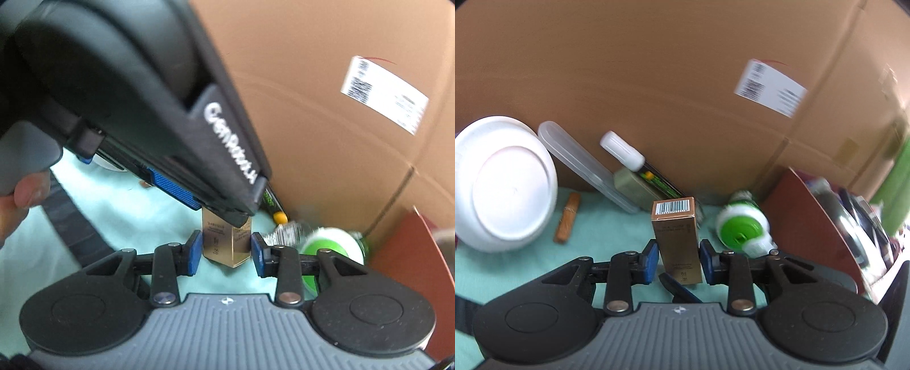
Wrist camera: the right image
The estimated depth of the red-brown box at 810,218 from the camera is 222 mm.
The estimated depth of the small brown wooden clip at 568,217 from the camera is 190 mm.
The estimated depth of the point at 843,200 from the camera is 240 mm.
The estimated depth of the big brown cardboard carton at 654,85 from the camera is 172 mm.
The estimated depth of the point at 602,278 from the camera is 93 mm.
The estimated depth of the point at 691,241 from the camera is 134 mm.
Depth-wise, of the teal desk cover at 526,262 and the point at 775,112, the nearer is the teal desk cover at 526,262.
